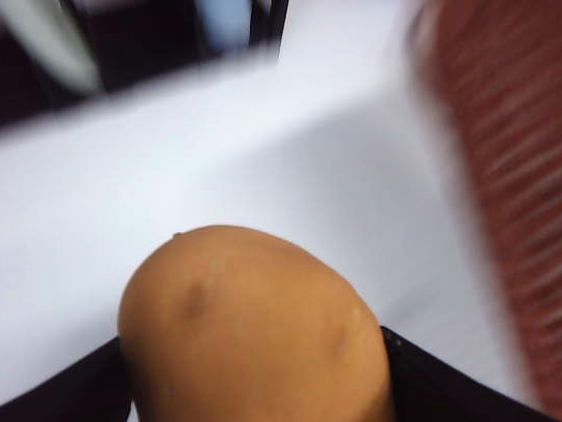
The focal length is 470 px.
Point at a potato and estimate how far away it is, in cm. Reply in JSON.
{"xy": [255, 357], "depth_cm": 9.7}
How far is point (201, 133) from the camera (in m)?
0.439
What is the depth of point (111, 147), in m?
0.419
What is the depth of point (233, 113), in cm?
45.4
